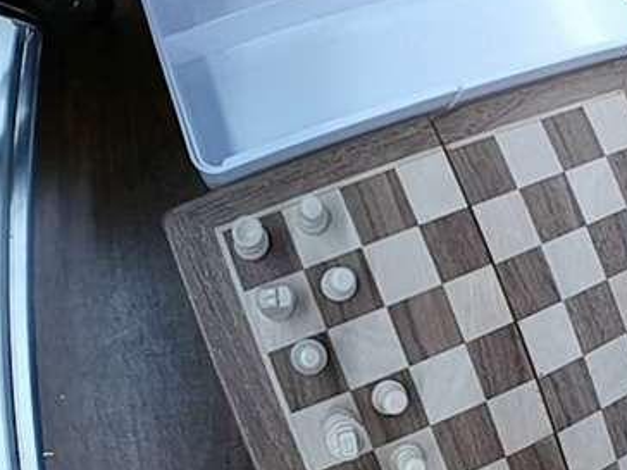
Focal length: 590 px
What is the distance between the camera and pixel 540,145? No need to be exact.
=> 29 centimetres
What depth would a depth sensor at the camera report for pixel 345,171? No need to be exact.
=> 28 centimetres
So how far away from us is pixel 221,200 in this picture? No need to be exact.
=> 28 centimetres
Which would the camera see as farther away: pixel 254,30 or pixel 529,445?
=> pixel 254,30
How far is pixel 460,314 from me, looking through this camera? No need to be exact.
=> 27 centimetres
